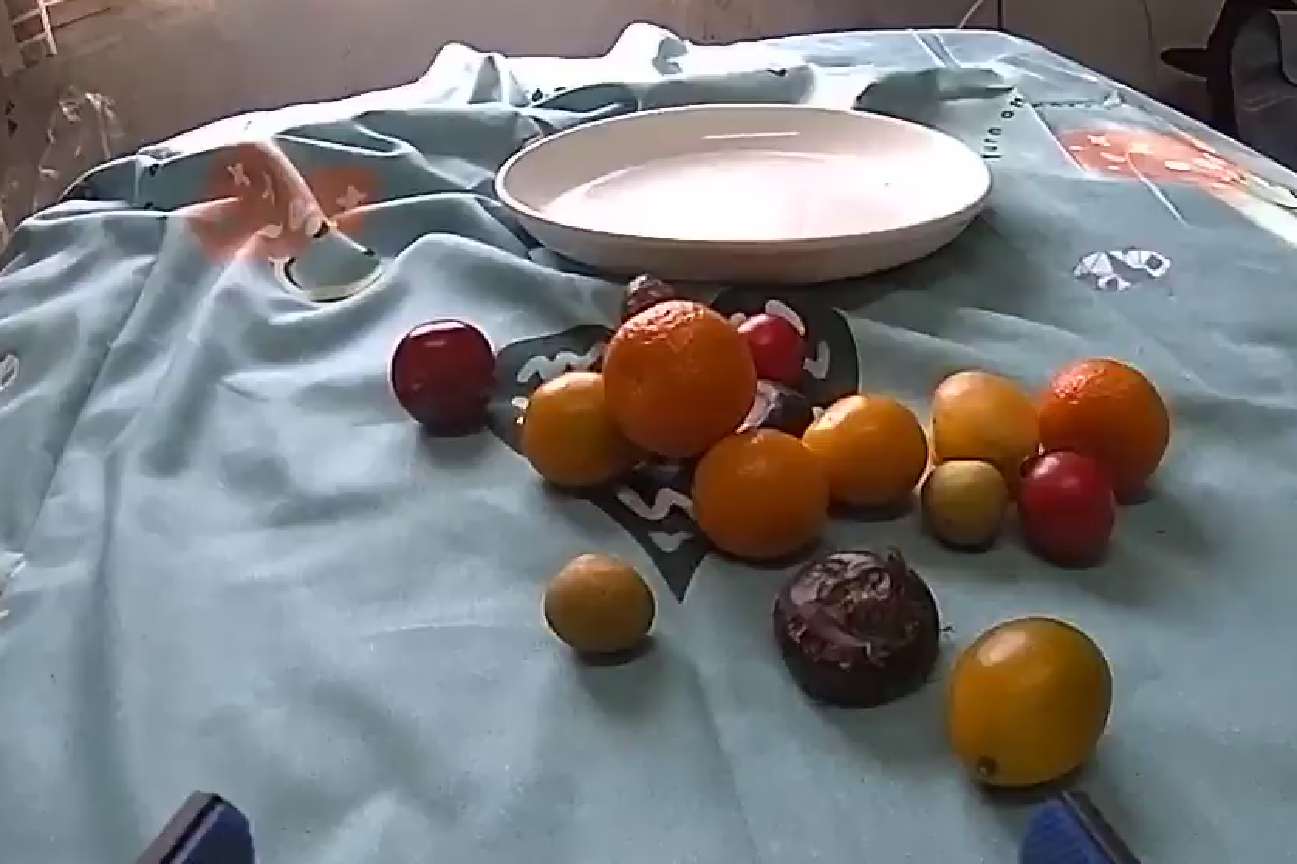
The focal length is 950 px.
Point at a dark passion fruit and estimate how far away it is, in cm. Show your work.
Position in the image: (855, 626)
Edge pixels: (773, 628), (940, 628)
Size in the image = 940 − 773 = 167 px
True size ≈ 4.3 cm
Depth = focal length × true size ÷ size in the image = 950 × 4.3 ÷ 167 = 24.5 cm
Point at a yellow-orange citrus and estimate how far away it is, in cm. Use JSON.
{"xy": [1030, 703], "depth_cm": 19.2}
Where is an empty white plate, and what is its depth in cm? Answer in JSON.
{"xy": [743, 189], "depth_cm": 50.8}
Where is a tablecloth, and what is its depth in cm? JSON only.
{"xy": [325, 630], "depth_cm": 26.7}
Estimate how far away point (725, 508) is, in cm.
26.6
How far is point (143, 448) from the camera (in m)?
0.332
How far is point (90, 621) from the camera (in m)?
0.271
